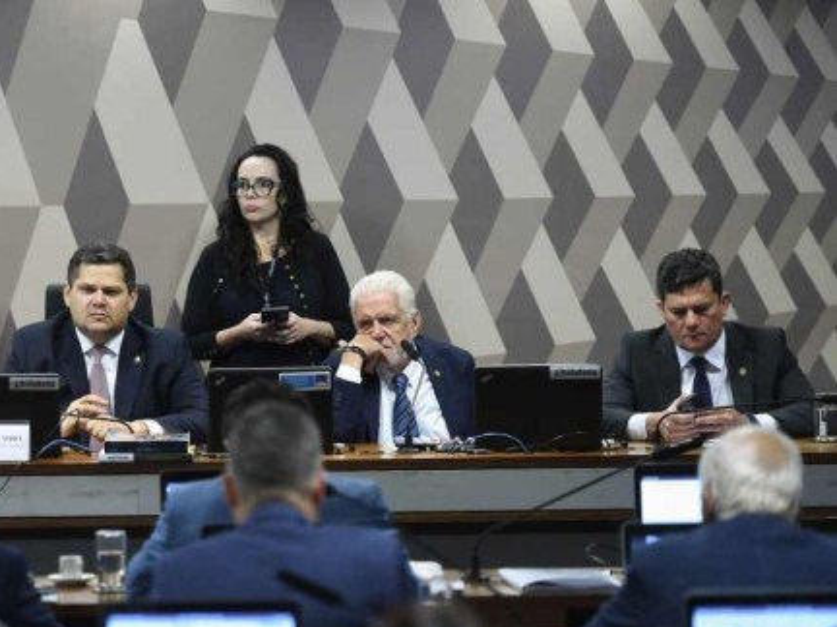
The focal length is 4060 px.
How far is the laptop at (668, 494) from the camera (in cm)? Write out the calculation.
Edges: (634, 494), (700, 494)
Actual span ≈ 17.8 cm
Span in the image = 700 - 634 = 66 px
Distance = focal length × actual span / span in the image = 4060 × 17.8 / 66 = 1095.0 cm
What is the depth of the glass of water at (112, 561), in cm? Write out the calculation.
Edges: (110, 529), (110, 593)
Actual span ≈ 17.6 cm
Span in the image = 593 - 529 = 64 px
Distance = focal length × actual span / span in the image = 4060 × 17.6 / 64 = 1116.5 cm
